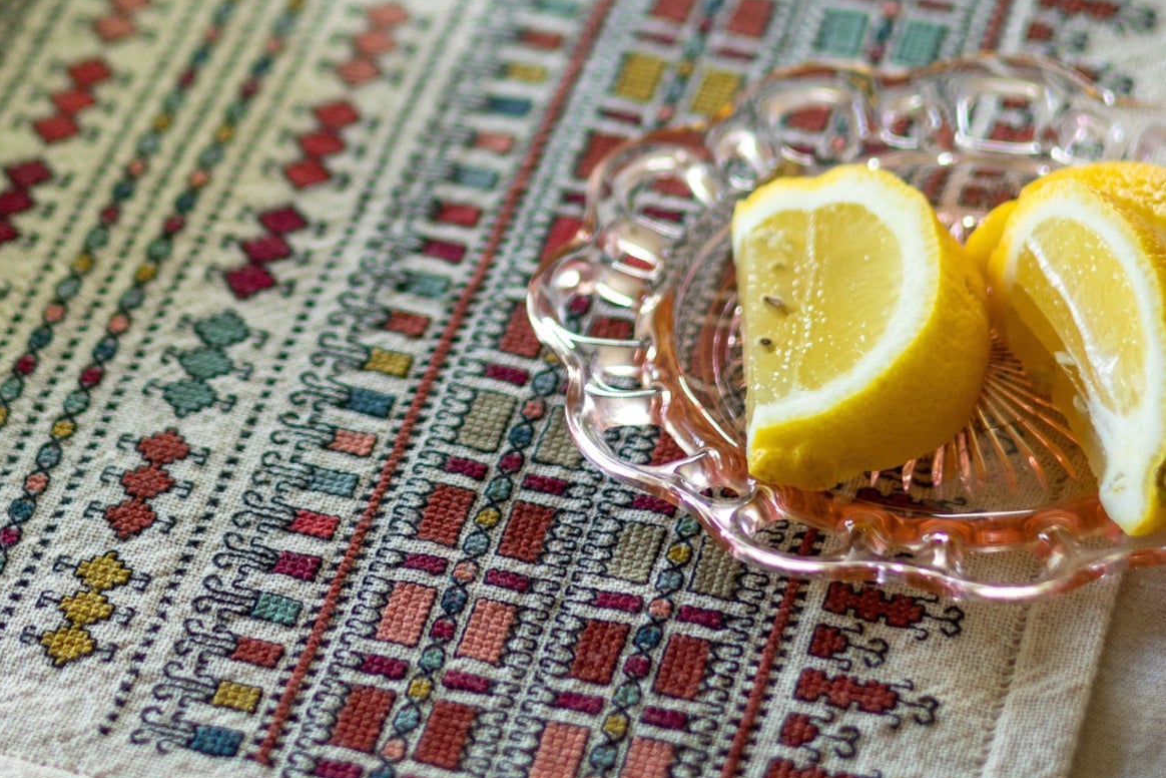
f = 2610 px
Set the gripper width for the lemon wedge near (853,325): how wide is it (cm)? Digits only. 4.6
Find the depth of the lemon wedge near (853,325). Use cm. Digits only. 49.7
